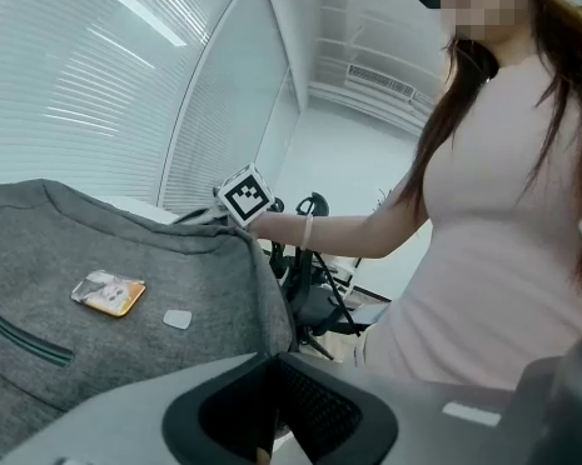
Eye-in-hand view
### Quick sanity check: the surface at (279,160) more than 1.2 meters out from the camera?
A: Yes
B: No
A: Yes

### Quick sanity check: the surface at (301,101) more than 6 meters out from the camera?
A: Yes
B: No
B: No

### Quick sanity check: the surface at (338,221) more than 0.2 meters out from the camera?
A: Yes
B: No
A: Yes

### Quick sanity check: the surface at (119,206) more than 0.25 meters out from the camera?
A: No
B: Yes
B: Yes

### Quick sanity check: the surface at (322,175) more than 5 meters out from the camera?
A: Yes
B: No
B: No

